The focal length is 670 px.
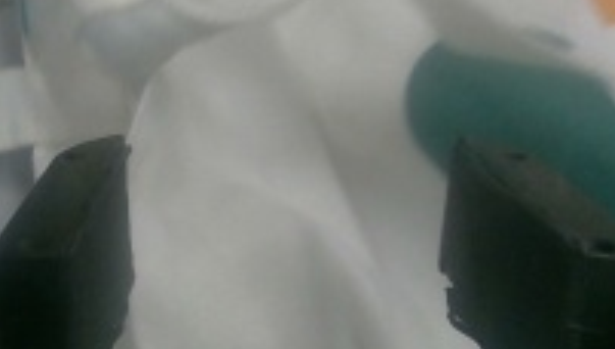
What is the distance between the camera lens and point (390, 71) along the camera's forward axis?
18.0 centimetres

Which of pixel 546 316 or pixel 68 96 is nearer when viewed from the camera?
pixel 546 316

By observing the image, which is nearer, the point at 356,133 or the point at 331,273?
the point at 331,273

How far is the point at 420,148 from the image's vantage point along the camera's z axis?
0.175 meters

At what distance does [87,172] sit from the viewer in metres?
0.086

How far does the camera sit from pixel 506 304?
8.7 cm

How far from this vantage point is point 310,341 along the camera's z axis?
0.149 meters

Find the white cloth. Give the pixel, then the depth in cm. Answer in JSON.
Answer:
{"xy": [270, 243], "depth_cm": 16.1}

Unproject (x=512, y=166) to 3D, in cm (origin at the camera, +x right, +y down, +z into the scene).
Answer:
(2.7, -0.1, 9.2)

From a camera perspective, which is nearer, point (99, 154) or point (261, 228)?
point (99, 154)

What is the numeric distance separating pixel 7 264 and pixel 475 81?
13.5cm

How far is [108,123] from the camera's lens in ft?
0.544

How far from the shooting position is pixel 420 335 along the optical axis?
0.156 m

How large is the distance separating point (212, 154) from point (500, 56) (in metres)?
0.078

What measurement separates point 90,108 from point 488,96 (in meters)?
0.102

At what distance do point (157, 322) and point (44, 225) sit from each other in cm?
7.9

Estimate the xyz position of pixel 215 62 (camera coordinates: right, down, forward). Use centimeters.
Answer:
(-2.5, -3.1, 18.0)

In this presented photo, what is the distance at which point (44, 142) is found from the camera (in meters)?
0.167
